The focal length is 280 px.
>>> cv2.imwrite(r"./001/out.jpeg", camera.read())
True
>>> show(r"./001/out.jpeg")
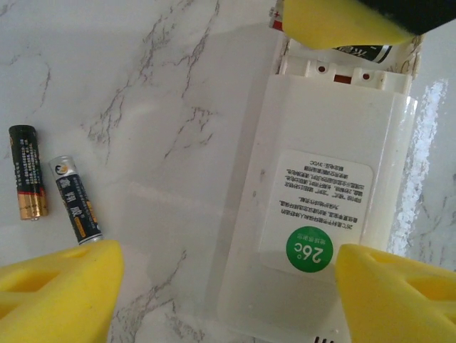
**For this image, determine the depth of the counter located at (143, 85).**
The camera is 12.8 centimetres from the counter located at (143, 85).

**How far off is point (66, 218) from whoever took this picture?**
Depth: 12.8 centimetres.

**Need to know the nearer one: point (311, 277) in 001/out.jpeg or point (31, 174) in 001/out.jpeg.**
Point (311, 277) in 001/out.jpeg, by the look of it.

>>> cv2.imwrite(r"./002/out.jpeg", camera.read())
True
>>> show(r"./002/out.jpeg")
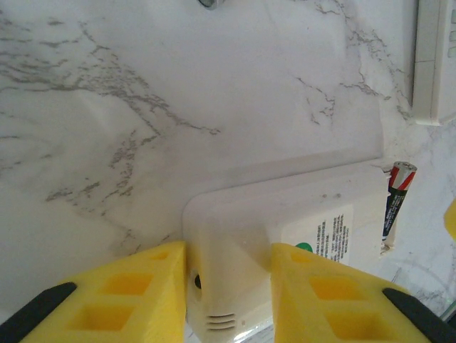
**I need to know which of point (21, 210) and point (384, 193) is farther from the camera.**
Looks like point (384, 193).

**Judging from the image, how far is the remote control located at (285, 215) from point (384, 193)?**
Close to 6.1 centimetres.

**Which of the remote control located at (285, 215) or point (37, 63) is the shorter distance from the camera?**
It looks like point (37, 63) is nearer.

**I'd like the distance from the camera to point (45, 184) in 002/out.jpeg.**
Roughly 6.8 centimetres.

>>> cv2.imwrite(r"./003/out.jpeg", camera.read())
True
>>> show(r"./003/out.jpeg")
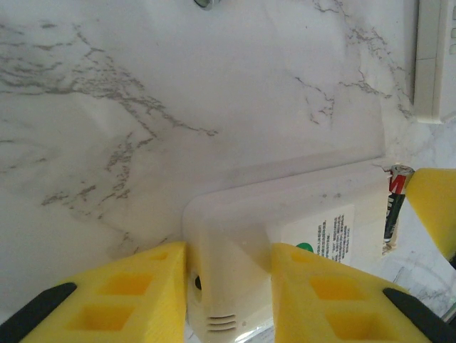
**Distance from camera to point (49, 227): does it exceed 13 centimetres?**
nope

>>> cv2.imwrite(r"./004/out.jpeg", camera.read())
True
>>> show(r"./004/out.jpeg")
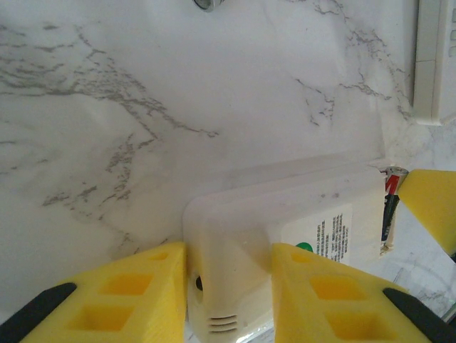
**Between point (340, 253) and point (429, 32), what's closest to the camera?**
Point (340, 253) sits closer.

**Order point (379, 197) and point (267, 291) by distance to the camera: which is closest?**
Pretty sure it's point (267, 291).

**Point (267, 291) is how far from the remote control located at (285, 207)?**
Somewhere around 2.9 centimetres.

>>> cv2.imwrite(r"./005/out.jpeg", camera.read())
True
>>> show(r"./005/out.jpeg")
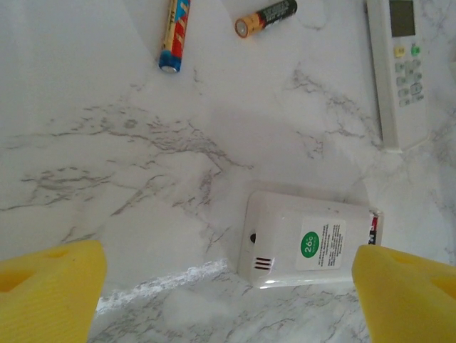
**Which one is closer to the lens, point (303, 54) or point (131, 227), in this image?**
The nearer one is point (131, 227).

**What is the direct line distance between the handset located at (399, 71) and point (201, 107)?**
~16.8 centimetres

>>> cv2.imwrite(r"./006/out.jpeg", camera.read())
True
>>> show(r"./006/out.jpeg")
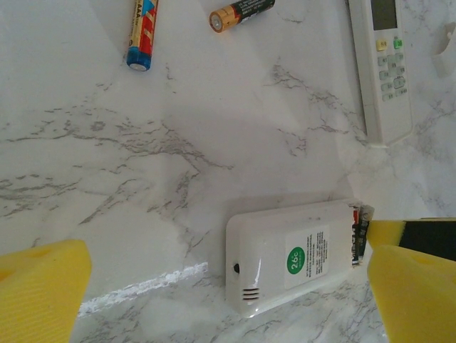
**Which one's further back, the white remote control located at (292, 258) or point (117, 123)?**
The white remote control located at (292, 258) is further.

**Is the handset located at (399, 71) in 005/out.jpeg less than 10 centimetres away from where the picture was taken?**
nope

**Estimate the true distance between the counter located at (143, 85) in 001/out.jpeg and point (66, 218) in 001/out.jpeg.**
Approximately 7.1 centimetres.

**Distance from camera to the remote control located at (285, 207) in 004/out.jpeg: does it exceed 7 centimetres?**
yep

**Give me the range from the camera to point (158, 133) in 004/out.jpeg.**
It's about 8.2 centimetres away.

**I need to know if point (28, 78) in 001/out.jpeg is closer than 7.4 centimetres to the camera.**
nope

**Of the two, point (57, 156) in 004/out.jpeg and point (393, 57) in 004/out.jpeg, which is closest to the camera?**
The closer one is point (57, 156) in 004/out.jpeg.

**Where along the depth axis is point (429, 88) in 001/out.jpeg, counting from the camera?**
Close to 11.1 centimetres.

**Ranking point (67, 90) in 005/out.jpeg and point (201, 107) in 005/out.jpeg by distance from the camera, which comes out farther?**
Point (201, 107) in 005/out.jpeg is the more distant one.

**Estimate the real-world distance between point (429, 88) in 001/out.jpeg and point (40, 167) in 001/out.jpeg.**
roughly 17.4 centimetres

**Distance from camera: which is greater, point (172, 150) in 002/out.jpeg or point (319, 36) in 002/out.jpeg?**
Point (319, 36) in 002/out.jpeg sits farther back.

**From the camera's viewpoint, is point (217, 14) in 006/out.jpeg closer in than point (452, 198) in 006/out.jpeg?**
yep

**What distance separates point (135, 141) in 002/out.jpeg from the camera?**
It's roughly 7.8 centimetres from the lens.

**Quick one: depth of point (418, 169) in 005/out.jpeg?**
It's about 27.1 centimetres away.

